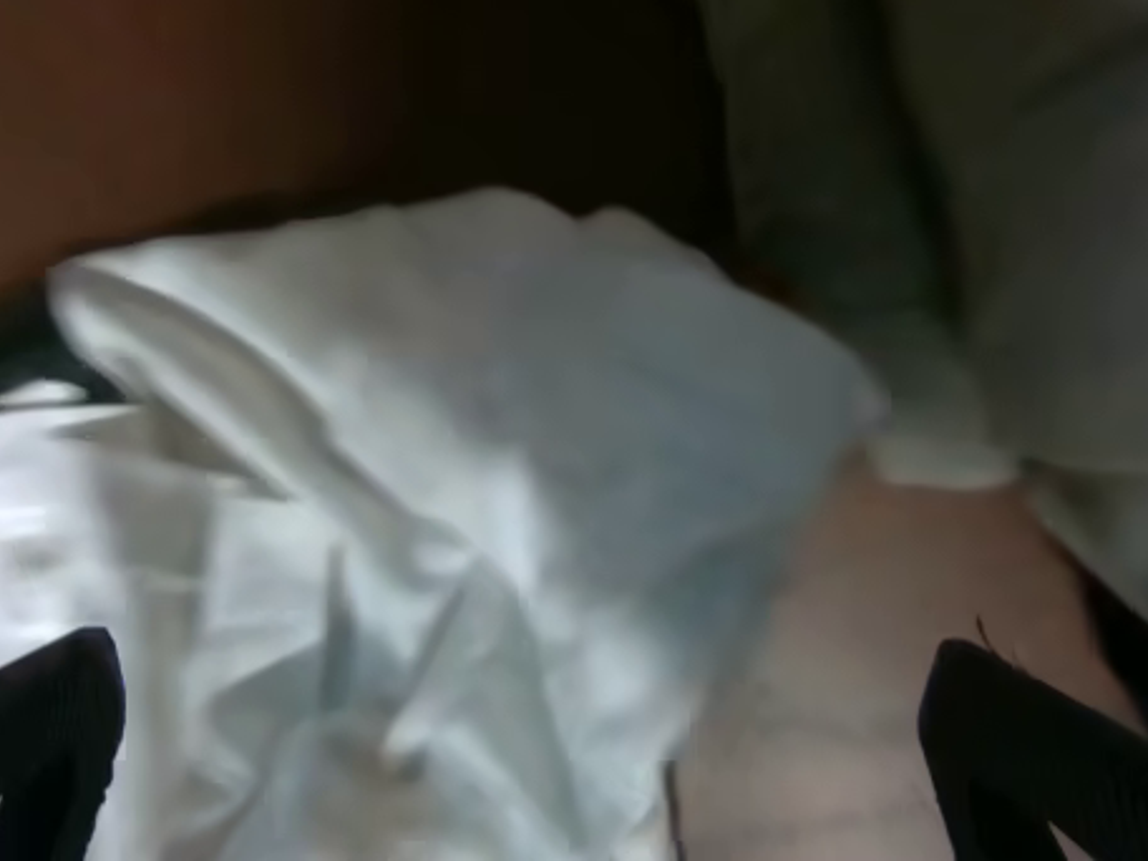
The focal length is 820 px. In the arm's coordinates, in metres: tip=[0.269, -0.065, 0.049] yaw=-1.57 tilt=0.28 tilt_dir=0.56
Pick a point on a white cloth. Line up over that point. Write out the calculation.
White cloth: pixel (419, 529)
Going straight down, the gripper lands at: (558, 568)
Error right in the picture ≈ -0.026 m
Error up in the picture ≈ 0.002 m
Picture right, in the arm's axes = (cos(yaw), sin(yaw)) = (cos(-1.57), sin(-1.57)) = (0.001, -1.000)
Picture up, in the arm's axes = (-sin(yaw), cos(yaw)) = (1.000, 0.001)
Move = error right × picture right + error up × picture up = -0.026 × (0.001, -1.000) + 0.002 × (1.000, 0.001) = (0.002, 0.026) m
New position = tip + move = (0.269, -0.065) + (0.002, 0.026) = (0.271, -0.039) m
Distance to move = √(0.002² + 0.026²) = 0.026 m
Already lined up (within 0.02 m)? 0.026 ≥ 0.02, so no
